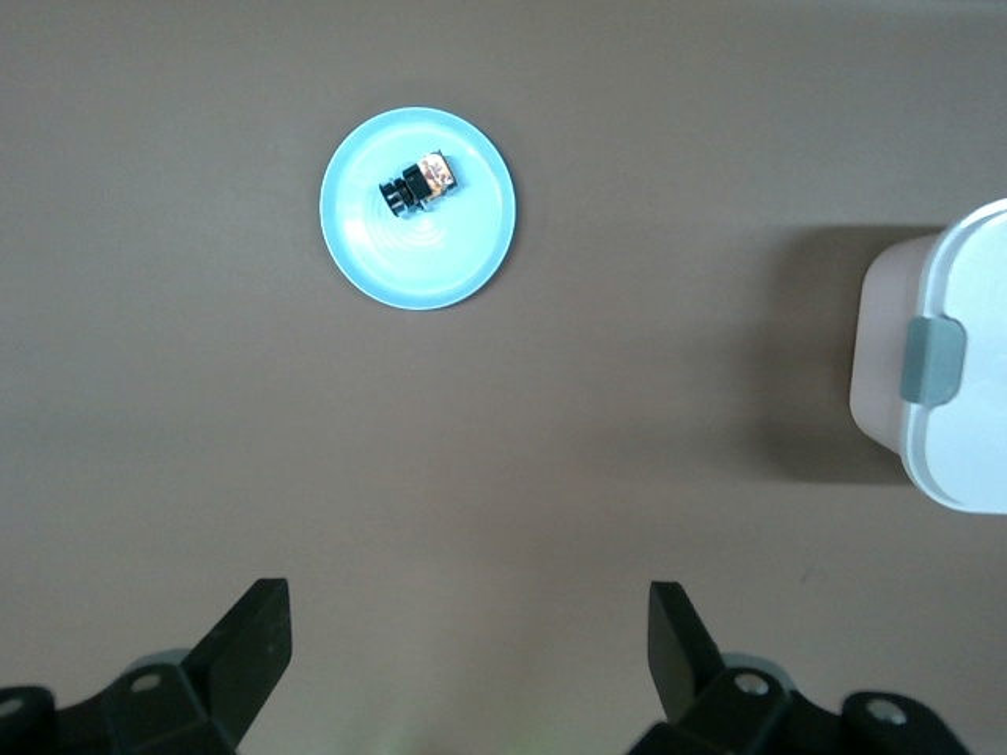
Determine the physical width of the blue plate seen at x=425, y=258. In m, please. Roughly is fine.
0.18 metres
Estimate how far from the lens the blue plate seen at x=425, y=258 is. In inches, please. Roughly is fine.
23 inches
